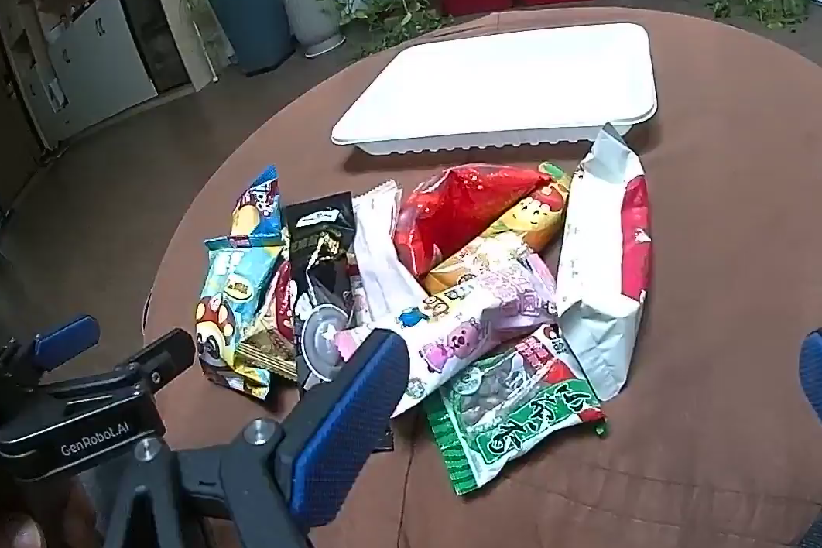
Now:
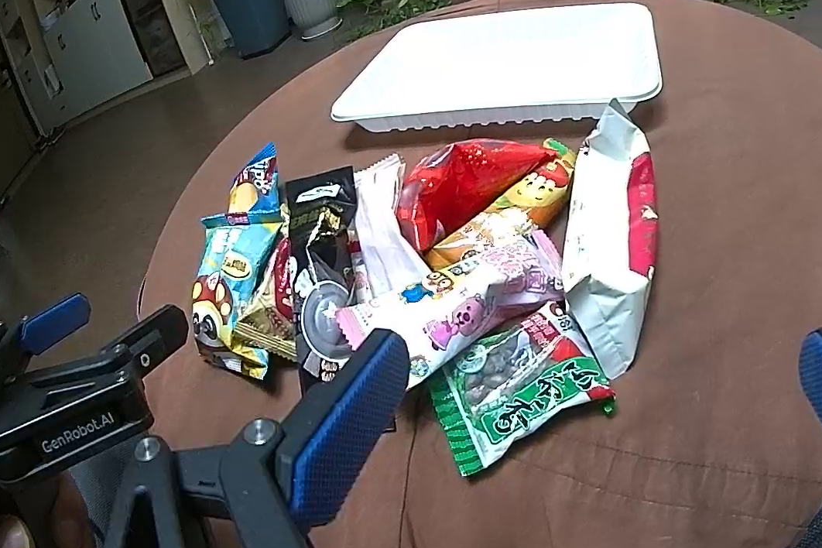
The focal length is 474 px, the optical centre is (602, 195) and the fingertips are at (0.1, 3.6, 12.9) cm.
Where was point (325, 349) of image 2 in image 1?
[324, 370]
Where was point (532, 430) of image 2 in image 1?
[525, 451]
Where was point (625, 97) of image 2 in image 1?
[619, 120]
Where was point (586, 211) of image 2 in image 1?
[579, 235]
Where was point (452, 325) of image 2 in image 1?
[447, 348]
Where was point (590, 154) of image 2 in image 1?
[584, 177]
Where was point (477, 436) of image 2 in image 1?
[472, 456]
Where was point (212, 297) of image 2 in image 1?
[215, 318]
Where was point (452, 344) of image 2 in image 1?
[448, 366]
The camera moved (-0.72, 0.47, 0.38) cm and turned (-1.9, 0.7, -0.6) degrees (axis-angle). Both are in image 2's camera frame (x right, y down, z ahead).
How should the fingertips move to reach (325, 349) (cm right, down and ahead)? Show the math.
Match in image 1: (324, 370)
Lens distortion: too large to triangulate
Depth: about 19.0 cm
Right of the camera: about -13.3 cm
Down from the camera: about 7.4 cm
Offset = (right, down, depth) - fingertips = (-13.3, 7.4, 19.0) - (0.1, 3.6, 12.9) = (-13.4, 3.8, 6.1) cm
Is that point where the fingertips would close? no
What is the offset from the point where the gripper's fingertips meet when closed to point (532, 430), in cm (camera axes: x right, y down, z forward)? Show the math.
Match in image 1: (525, 451)
Lens distortion: too large to triangulate
Depth: about 18.5 cm
Right of the camera: about -3.0 cm
Down from the camera: about 10.1 cm
Offset = (right, down, depth) - fingertips = (-3.0, 10.1, 18.5) - (0.1, 3.6, 12.9) = (-3.1, 6.5, 5.6) cm
Is that point where the fingertips would close? no
